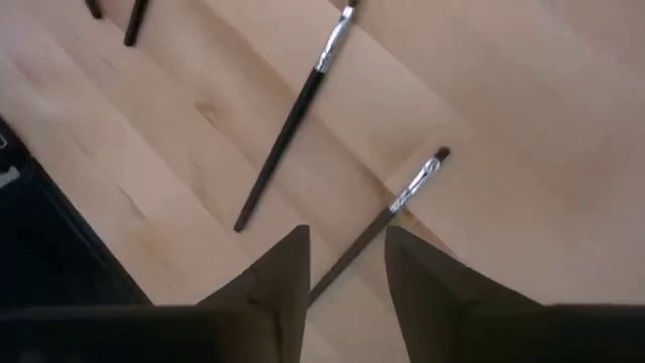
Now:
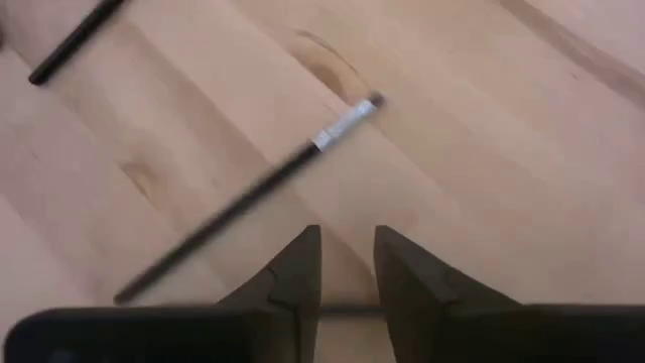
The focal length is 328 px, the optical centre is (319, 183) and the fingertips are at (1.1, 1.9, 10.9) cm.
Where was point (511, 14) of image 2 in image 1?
out of view
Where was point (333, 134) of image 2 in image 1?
[327, 51]
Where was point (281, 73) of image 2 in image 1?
out of view
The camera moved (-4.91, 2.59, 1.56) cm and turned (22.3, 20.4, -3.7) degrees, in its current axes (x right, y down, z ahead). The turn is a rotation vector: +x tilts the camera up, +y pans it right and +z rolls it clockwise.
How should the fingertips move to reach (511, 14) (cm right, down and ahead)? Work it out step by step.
Same point in image 1: out of view, so can't triangulate
Estimated depth ~ 15.4 cm
Right of the camera = (x - centre x) * depth / focal length = (511 - 319) * 15.4 / 328 = 9.0 cm
Down from the camera = (y - centre y) * depth / focal length = (14 - 183) * 15.4 / 328 = -7.9 cm
From the fingertips = (right, down, depth) - fingertips = (9.0, -7.9, 15.4) - (1.1, 1.9, 10.9) = (7.9, -9.8, 4.5) cm
Would the fingertips close on that exact spot? no
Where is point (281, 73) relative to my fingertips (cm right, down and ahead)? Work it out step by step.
Same point in image 1: out of view, so can't triangulate
Estimated depth ~ 15.4 cm
Right of the camera = (x - centre x) * depth / focal length = (281 - 319) * 15.4 / 328 = -1.8 cm
Down from the camera = (y - centre y) * depth / focal length = (73 - 183) * 15.4 / 328 = -5.2 cm
From the fingertips = (right, down, depth) - fingertips = (-1.8, -5.2, 15.4) - (1.1, 1.9, 10.9) = (-2.9, -7.1, 4.5) cm
Would the fingertips close on that exact spot? no
